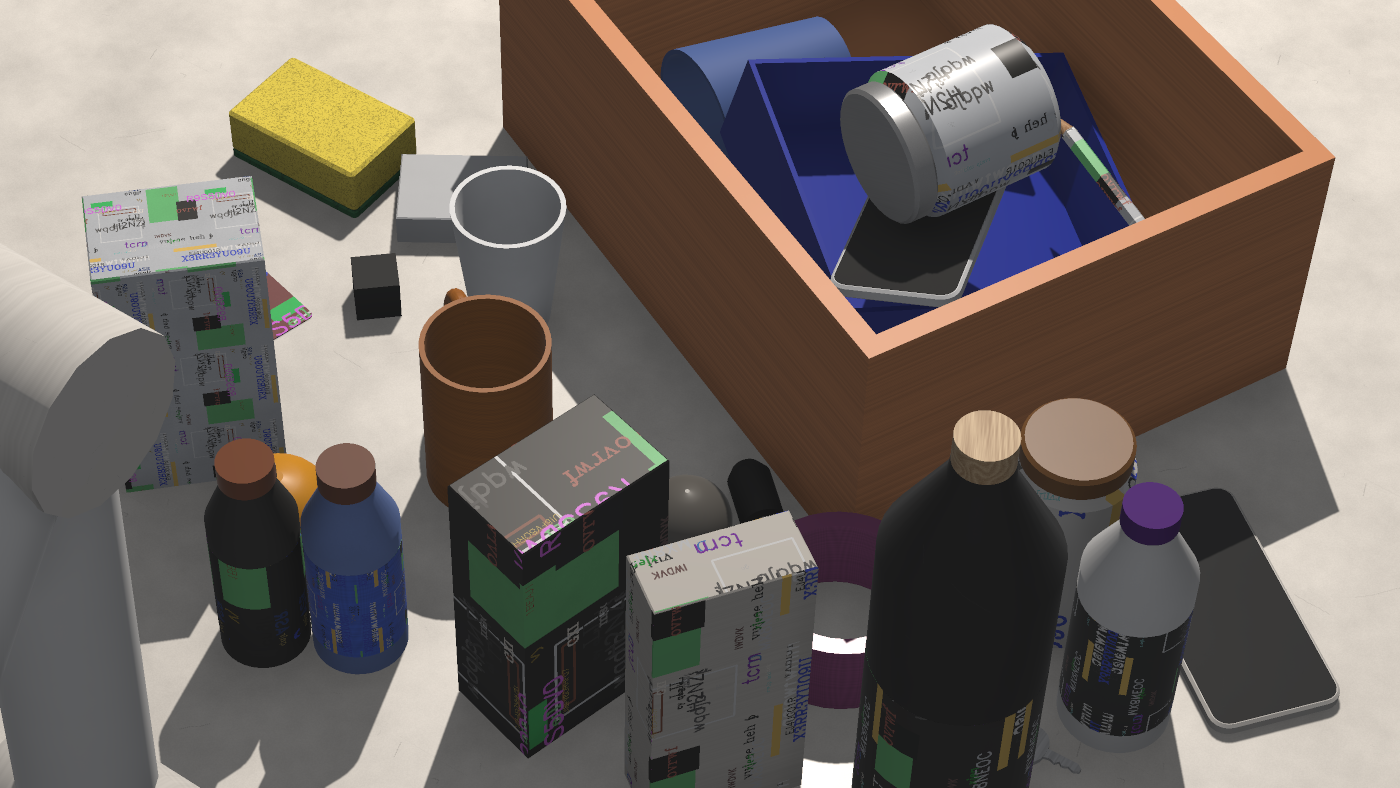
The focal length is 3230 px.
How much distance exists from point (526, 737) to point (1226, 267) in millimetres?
461

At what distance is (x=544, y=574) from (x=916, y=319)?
0.790 ft

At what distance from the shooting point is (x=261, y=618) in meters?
1.68

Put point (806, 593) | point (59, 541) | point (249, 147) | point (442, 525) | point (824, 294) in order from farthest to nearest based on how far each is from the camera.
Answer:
point (249, 147) → point (442, 525) → point (824, 294) → point (806, 593) → point (59, 541)

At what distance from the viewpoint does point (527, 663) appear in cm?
161.8

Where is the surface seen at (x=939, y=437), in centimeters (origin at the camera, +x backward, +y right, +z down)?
(-172.7, 12.8, 2.3)

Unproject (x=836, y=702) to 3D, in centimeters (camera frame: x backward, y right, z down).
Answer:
(-170.1, 7.2, 16.2)

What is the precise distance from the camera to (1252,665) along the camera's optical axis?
1720mm

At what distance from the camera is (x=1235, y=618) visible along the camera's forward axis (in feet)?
5.71

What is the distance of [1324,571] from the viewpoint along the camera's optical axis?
1.77 metres

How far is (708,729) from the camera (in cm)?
160.2

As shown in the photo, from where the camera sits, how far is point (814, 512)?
1.78m

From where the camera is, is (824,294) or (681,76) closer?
(824,294)

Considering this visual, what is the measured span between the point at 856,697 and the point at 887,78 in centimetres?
33.5

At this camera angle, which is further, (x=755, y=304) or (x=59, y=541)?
(x=755, y=304)

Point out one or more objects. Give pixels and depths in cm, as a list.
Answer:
- pencil [1100,174]: 185.5 cm
- sponge [322,137]: 193.1 cm

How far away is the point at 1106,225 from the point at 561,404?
0.34 meters

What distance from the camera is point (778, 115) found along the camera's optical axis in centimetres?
189.7
